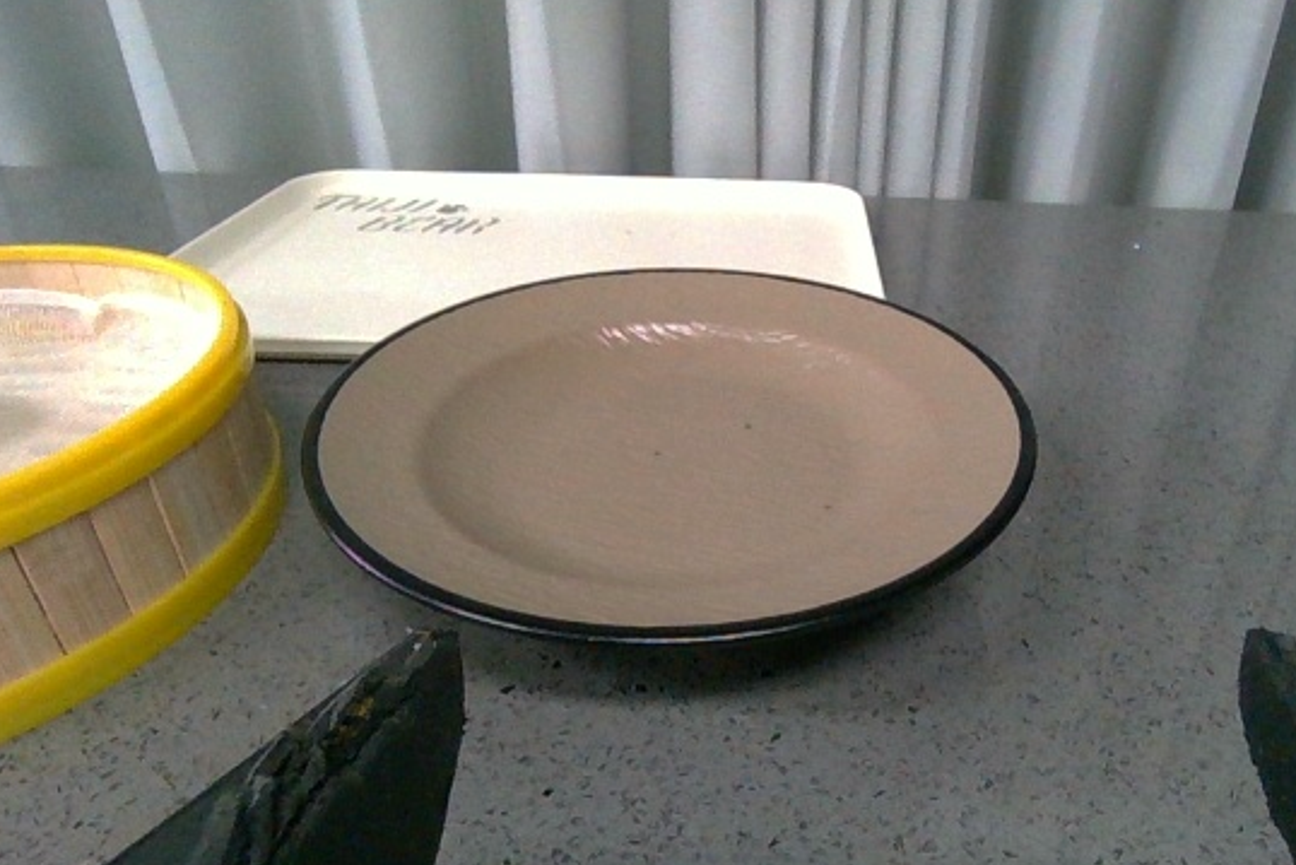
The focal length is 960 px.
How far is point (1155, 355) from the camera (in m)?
0.463
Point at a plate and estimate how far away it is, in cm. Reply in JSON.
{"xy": [663, 454], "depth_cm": 33.4}
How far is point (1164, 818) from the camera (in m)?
0.230
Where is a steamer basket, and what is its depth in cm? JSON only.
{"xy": [133, 490], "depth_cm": 25.2}
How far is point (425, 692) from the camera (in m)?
0.088
